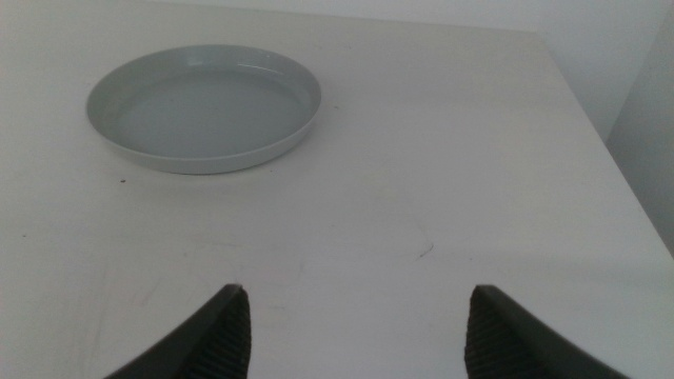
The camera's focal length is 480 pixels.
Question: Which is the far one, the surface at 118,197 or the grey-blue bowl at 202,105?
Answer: grey-blue bowl at 202,105

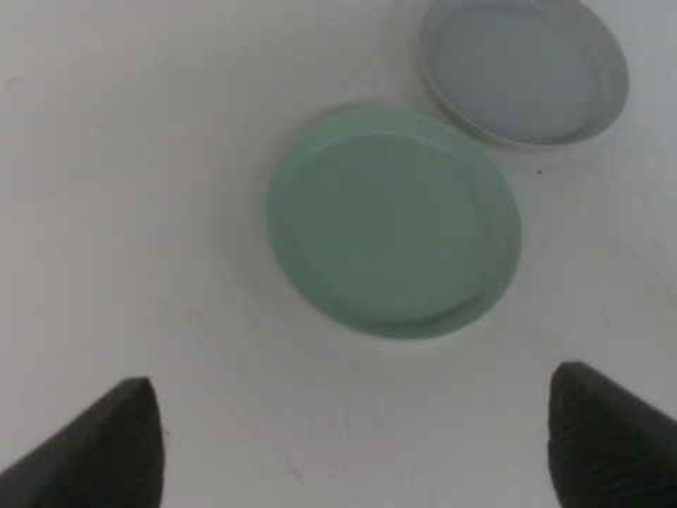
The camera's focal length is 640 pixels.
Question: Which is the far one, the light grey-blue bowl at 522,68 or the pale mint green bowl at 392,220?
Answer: light grey-blue bowl

